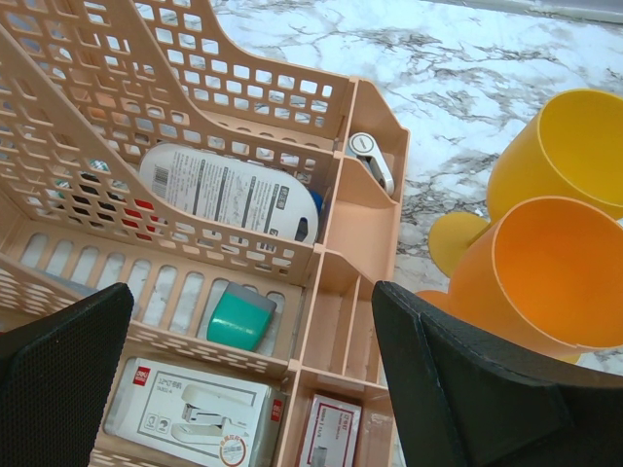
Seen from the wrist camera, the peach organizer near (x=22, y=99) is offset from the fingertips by 11.7 centimetres left.
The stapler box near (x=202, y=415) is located 15.2 centimetres from the end effector's fingertips.
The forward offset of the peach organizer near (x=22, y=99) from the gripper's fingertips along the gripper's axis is 10.9 centimetres.
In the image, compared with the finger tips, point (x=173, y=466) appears lower.
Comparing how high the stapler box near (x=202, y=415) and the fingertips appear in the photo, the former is lower.
